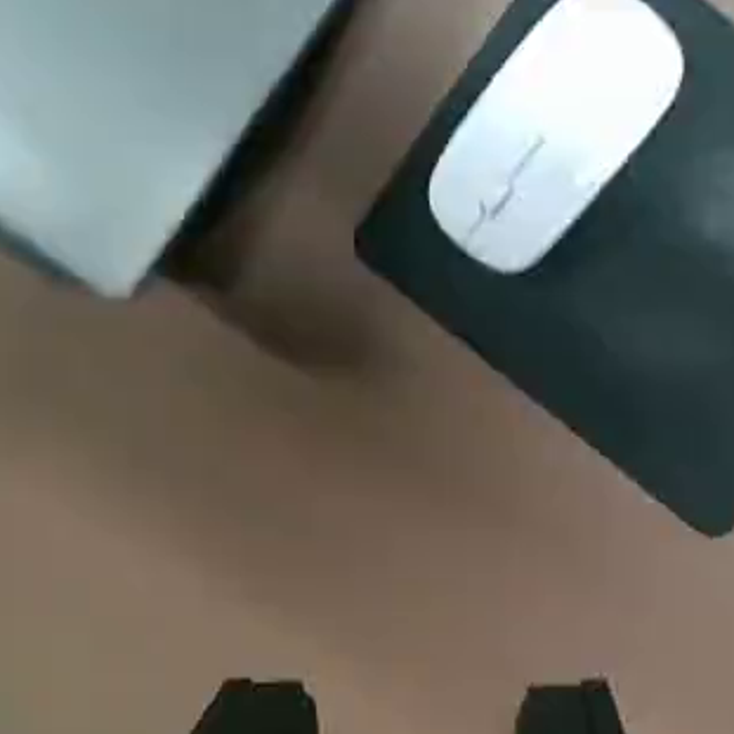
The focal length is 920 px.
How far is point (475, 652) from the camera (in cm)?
44.2
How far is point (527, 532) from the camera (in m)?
0.418
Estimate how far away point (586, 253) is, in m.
0.375
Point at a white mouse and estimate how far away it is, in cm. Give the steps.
Pixel: (591, 79)
Endpoints: (457, 244), (650, 9)
Span in the image = sqrt((650 - 457)^2 + (244 - 9)^2) = 304 px
Real span: about 11.1 cm
Distance from the camera = focal length * real span / span in the image = 920 * 11.1 / 304 = 33.6 cm
